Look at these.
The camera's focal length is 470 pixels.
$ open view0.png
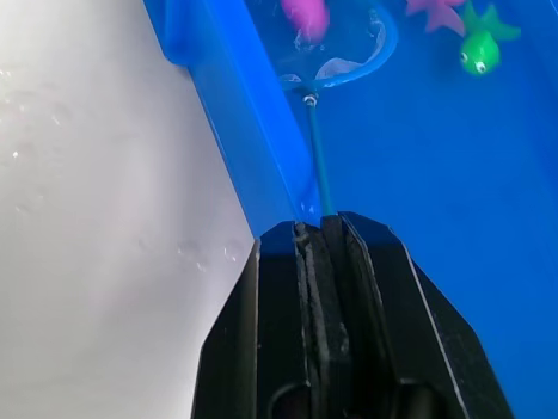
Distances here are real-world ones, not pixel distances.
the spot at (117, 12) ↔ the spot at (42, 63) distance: 38 mm.
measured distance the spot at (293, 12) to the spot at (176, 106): 61 mm.
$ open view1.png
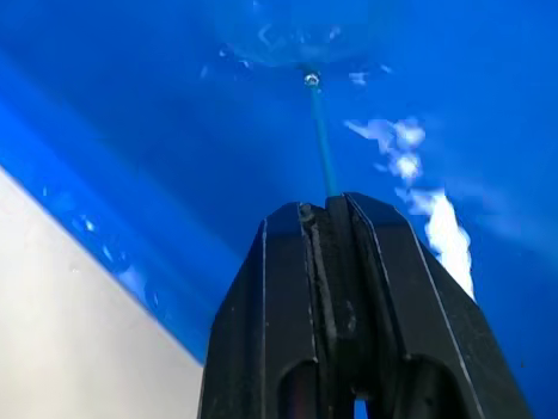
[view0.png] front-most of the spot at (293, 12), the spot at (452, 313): The spot at (452, 313).
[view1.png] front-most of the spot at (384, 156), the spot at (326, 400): The spot at (326, 400).
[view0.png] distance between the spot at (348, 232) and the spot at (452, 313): 22 mm.
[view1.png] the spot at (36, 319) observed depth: 170 mm.
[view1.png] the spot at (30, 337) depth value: 169 mm.
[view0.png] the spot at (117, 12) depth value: 194 mm.
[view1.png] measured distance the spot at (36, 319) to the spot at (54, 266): 19 mm.
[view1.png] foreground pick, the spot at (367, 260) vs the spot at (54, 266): The spot at (367, 260).
